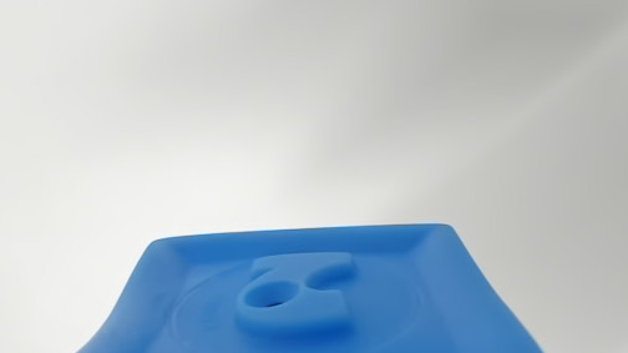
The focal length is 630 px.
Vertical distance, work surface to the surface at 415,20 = 0 mm
